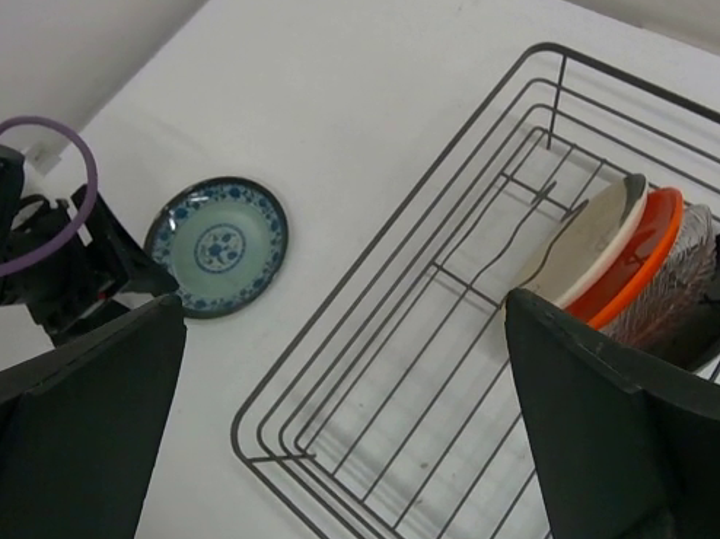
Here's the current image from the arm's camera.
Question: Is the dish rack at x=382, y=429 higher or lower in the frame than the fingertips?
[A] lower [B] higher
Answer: A

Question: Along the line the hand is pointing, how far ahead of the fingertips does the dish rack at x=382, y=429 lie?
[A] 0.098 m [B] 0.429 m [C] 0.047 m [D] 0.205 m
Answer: A

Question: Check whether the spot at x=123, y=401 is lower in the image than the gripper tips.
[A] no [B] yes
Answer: B

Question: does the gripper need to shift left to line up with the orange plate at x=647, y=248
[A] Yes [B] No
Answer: B

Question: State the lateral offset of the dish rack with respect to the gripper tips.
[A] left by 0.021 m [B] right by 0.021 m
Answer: B

